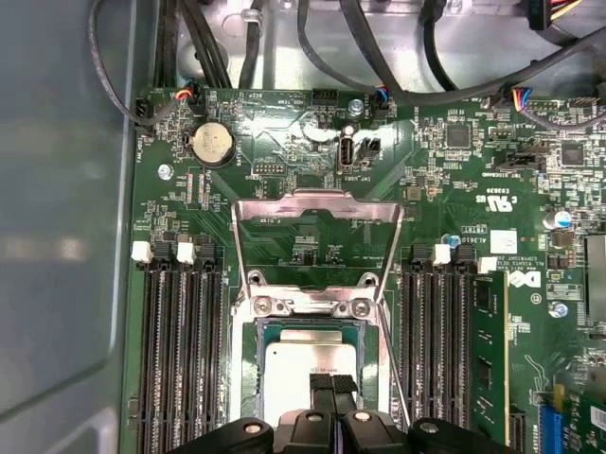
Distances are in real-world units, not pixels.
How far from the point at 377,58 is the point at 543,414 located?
0.180 m

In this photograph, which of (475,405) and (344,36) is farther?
(344,36)

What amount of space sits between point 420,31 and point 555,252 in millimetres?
136

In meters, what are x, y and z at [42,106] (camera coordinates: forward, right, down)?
(0.125, -0.088, -0.043)

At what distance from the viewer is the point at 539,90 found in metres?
0.200

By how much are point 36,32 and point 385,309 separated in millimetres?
174

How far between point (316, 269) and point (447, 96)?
105mm

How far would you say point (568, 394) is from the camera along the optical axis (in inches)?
6.53

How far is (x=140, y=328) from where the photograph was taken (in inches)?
7.06

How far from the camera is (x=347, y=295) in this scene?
17.7cm

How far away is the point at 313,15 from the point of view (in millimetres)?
206

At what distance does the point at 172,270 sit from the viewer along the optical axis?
176 millimetres

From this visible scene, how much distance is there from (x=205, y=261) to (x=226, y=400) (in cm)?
6.8

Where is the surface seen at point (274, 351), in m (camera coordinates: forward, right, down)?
(0.173, -0.013, 0.055)

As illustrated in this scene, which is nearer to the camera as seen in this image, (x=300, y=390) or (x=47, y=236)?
(x=47, y=236)

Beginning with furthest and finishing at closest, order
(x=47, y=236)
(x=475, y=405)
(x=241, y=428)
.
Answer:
1. (x=475, y=405)
2. (x=47, y=236)
3. (x=241, y=428)

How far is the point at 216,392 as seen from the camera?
17.8 centimetres

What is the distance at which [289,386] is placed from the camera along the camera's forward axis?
172 millimetres

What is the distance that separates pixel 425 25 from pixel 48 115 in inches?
7.22

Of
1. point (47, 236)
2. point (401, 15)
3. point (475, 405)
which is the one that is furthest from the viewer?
point (401, 15)

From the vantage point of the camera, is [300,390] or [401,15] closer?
[300,390]

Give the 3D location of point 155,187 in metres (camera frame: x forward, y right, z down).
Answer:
(0.186, -0.073, -0.022)

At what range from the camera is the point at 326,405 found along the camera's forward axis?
11.7 cm
